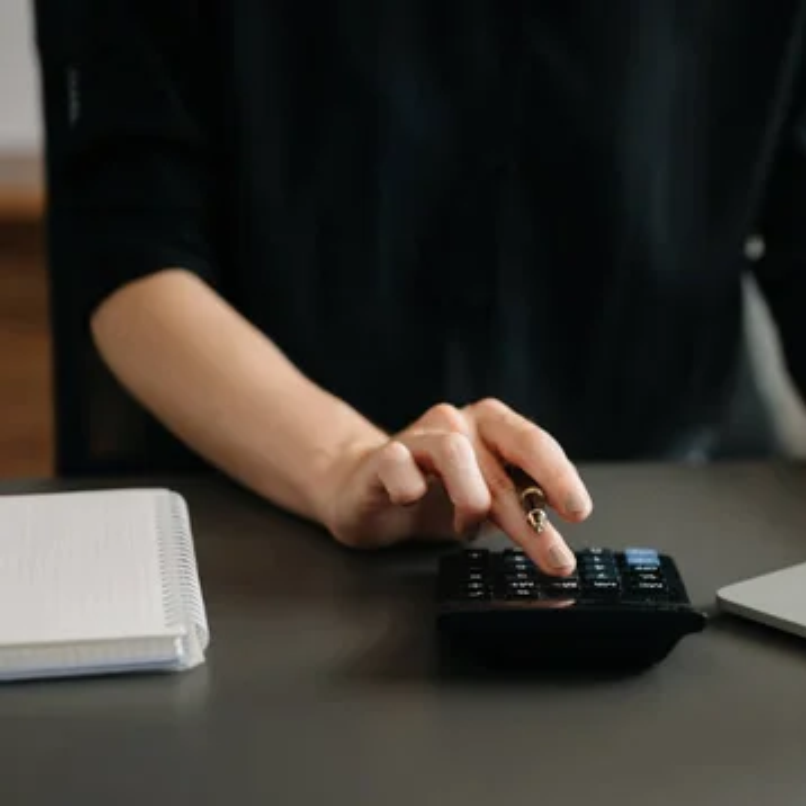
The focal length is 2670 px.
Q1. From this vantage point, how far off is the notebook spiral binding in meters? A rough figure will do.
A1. About 1.4 metres.

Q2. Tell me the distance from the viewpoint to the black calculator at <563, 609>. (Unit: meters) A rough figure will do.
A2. About 1.3 metres.

